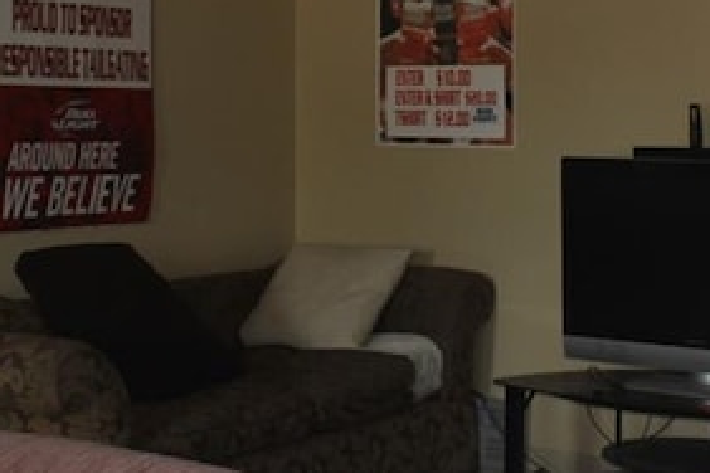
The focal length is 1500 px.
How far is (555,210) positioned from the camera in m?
5.47

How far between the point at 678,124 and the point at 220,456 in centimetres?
198

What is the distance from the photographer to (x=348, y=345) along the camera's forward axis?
17.3ft

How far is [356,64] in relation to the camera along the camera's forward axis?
5903mm

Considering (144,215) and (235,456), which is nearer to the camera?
(235,456)

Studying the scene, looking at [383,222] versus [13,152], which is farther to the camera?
[383,222]

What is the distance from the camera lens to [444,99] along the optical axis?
568 cm

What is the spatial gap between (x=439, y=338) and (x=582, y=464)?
2.35ft

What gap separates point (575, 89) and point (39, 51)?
1892 mm

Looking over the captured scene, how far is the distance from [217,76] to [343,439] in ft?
5.14

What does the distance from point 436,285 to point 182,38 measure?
4.27ft

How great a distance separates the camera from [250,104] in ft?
19.1

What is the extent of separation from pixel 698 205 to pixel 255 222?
1.89 m

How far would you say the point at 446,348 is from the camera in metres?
5.35

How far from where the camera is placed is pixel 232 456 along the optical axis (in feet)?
14.5

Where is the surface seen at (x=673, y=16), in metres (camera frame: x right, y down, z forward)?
(1.11, -0.77, 5.14)

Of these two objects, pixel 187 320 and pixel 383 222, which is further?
pixel 383 222

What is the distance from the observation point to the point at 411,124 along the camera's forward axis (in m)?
5.78

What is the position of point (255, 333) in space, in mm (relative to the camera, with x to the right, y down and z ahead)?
(-357, 346, 5452)

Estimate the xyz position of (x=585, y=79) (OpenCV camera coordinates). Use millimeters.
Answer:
(832, -567, 5350)

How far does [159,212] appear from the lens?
5.44m
